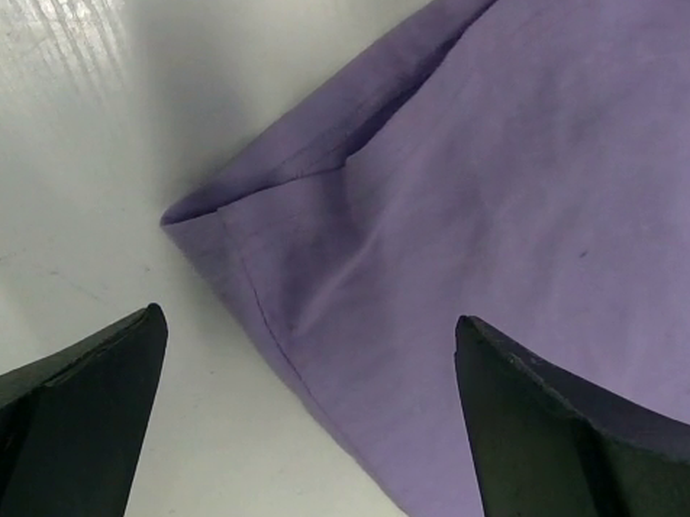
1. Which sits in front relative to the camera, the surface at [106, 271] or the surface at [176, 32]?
the surface at [176, 32]
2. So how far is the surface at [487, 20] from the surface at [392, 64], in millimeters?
33 mm
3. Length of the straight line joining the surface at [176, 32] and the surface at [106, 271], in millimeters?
87 mm
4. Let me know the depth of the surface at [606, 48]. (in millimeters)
192 mm
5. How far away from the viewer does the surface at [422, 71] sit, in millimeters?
186 mm
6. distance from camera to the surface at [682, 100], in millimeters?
205 mm
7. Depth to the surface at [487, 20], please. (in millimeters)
180 mm
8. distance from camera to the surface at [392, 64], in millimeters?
183 mm
